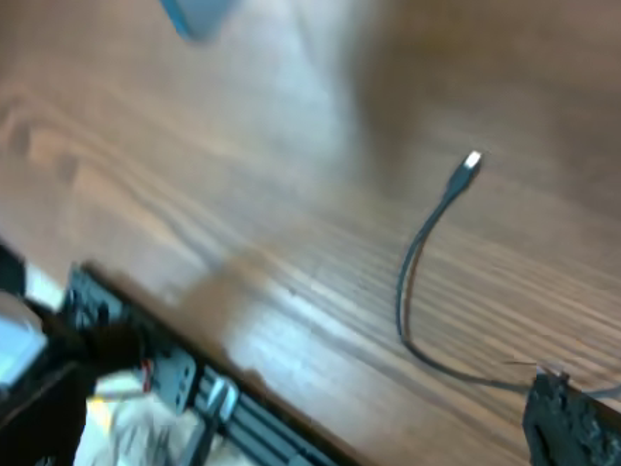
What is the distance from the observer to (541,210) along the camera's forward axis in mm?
324

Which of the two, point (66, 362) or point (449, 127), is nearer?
point (449, 127)

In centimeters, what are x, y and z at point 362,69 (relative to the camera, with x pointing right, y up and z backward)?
(4.5, 14.0, -39.0)

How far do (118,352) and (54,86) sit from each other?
0.398 m

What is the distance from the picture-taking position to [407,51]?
0.370m

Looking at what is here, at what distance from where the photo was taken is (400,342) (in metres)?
0.380

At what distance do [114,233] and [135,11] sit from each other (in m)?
0.268

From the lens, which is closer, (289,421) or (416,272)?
(416,272)

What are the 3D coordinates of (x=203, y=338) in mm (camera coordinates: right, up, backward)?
(-116, -114, -495)

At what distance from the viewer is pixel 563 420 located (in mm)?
82

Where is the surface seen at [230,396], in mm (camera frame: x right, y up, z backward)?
(-79, -160, -448)

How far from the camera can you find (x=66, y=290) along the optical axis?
0.578 meters

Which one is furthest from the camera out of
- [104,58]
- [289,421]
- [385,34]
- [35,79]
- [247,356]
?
[35,79]

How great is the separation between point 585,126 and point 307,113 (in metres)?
0.222

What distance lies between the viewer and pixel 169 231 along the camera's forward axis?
1.690 ft

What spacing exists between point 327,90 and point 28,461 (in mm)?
375

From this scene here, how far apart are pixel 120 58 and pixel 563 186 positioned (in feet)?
1.660

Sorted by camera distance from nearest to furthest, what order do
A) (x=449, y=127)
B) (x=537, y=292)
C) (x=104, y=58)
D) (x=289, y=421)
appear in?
1. (x=537, y=292)
2. (x=449, y=127)
3. (x=289, y=421)
4. (x=104, y=58)

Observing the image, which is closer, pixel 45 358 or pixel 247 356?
pixel 45 358

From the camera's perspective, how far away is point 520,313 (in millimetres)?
333

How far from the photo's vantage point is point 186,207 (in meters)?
0.501

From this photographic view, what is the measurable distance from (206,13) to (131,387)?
1.463 ft

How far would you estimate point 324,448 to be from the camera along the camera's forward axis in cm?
40.7
